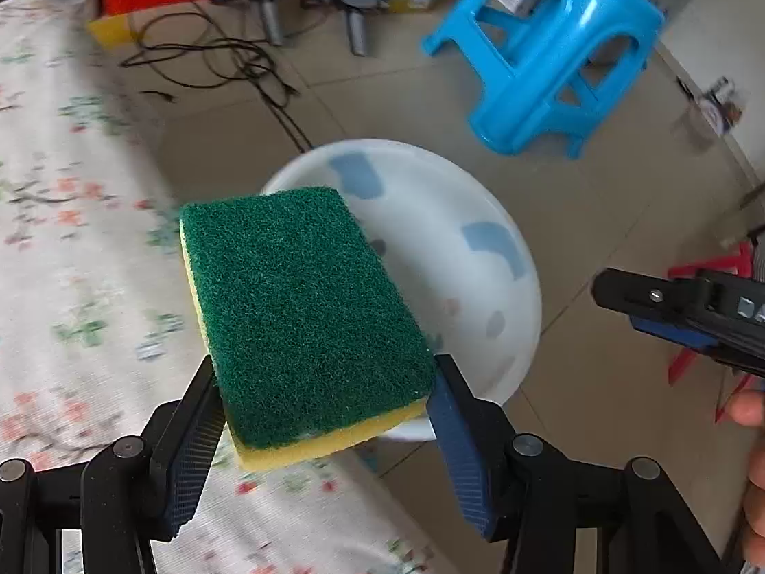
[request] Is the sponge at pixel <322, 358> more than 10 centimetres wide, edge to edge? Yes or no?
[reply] no
